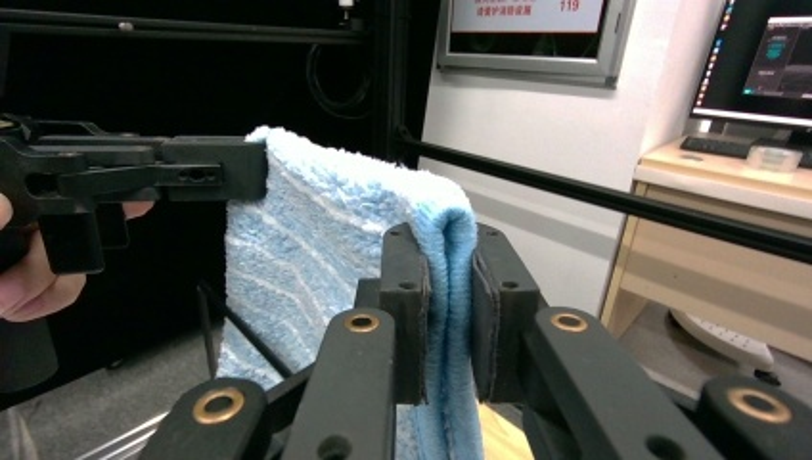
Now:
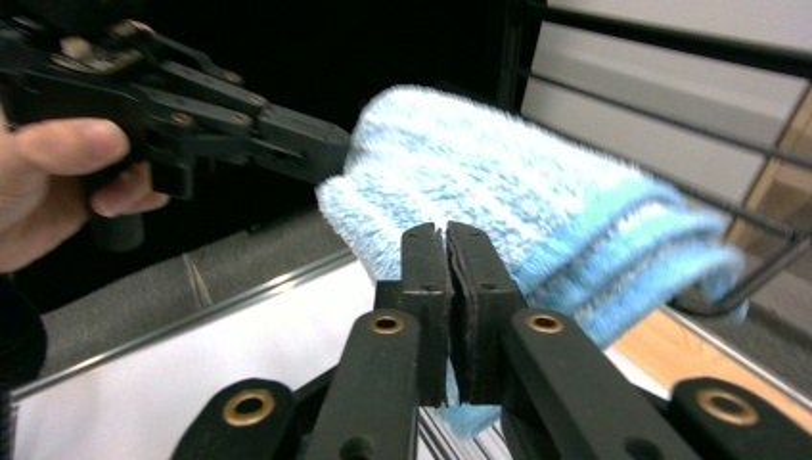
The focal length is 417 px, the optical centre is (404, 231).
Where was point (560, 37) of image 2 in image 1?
[437, 166]
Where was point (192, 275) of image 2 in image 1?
[17, 434]
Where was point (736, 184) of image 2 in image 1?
[593, 295]
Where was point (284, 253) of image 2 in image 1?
[152, 392]
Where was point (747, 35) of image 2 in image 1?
[578, 174]
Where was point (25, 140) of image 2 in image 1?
out of view
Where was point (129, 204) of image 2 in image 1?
moved
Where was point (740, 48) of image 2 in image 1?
[573, 187]
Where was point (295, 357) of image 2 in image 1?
out of view
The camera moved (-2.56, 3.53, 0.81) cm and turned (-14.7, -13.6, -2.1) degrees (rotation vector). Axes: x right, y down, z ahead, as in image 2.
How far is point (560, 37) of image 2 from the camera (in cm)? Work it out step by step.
Same point in image 1: (437, 166)
Lens distortion: small
Without the rotation = (437, 166) rotated by (14.7, 13.6, 2.1) degrees = (553, 45)
Disparity in y = 45 - 37 = 8 px, too small to triangulate
Estimated depth: about 145.4 cm
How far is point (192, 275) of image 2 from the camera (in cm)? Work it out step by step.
Same point in image 1: (17, 434)
Lens distortion: small
Without the rotation = (17, 434) rotated by (14.7, 13.6, 2.1) degrees = (186, 284)
Disparity in y = 284 - 275 = 9 px, too small to triangulate
Estimated depth: about 141.0 cm
